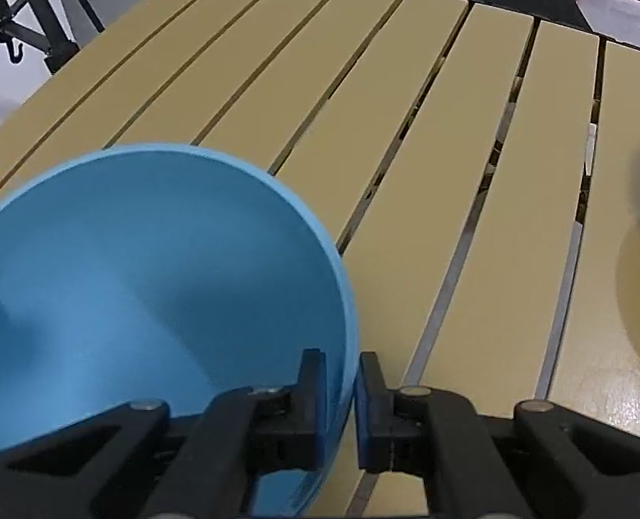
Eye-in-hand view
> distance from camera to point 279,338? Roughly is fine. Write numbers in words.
Nineteen centimetres.
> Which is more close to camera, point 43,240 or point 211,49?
Point 43,240.
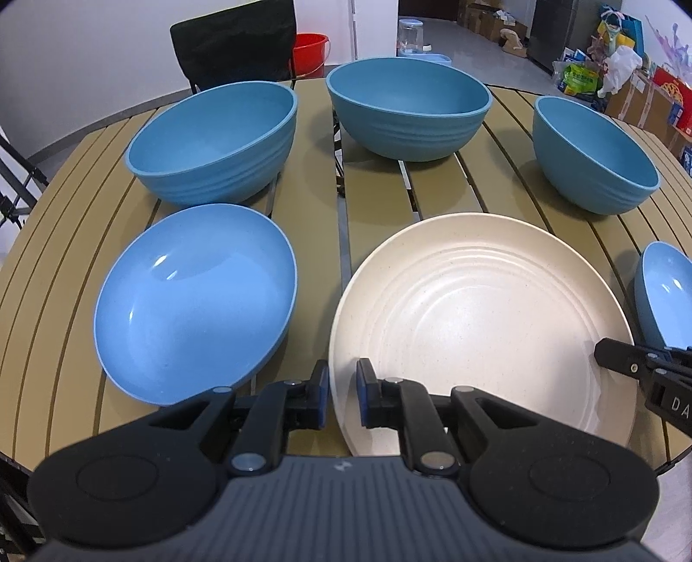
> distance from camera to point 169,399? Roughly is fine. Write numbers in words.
Fifteen centimetres.
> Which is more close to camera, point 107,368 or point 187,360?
Point 107,368.
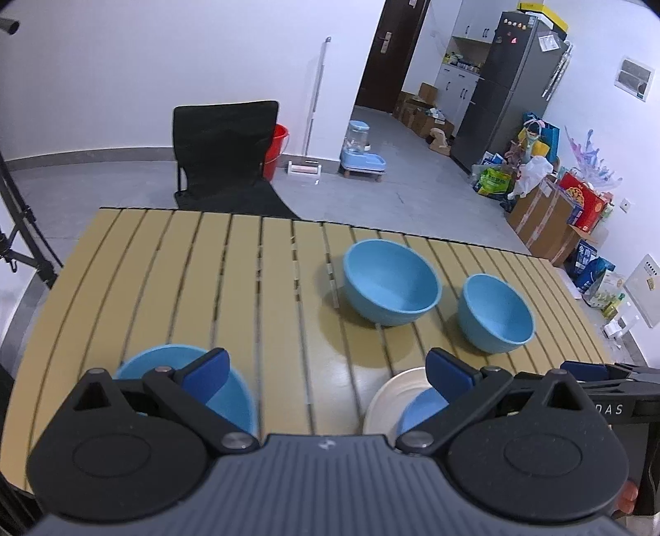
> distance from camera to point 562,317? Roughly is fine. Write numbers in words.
Fifty-nine centimetres.
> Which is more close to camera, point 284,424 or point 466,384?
Point 466,384.
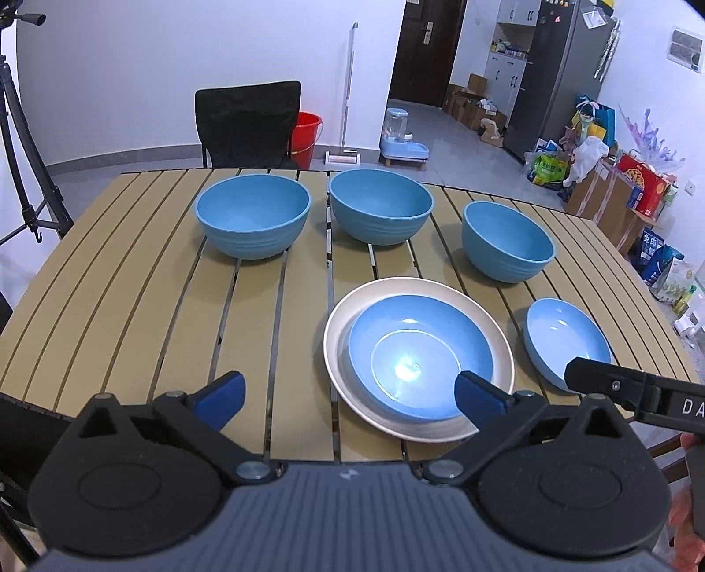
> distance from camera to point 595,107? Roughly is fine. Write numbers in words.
One hundred seventy-one centimetres.
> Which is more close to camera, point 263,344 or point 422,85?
Point 263,344.
